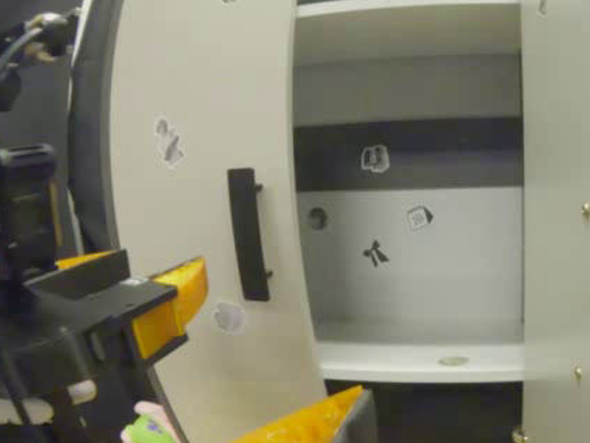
The camera is separated from the small green toy near (151, 438) by 761 millimetres.
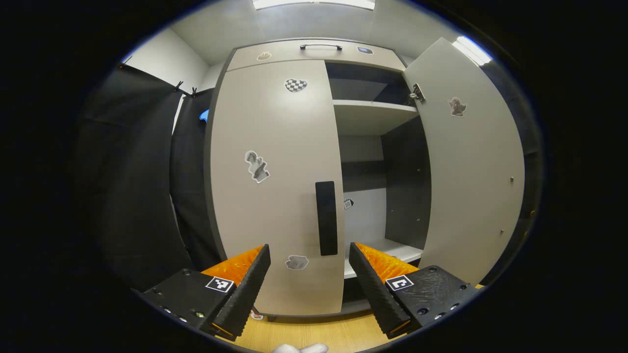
The camera is separated from the point at (421, 227) by 343 millimetres.
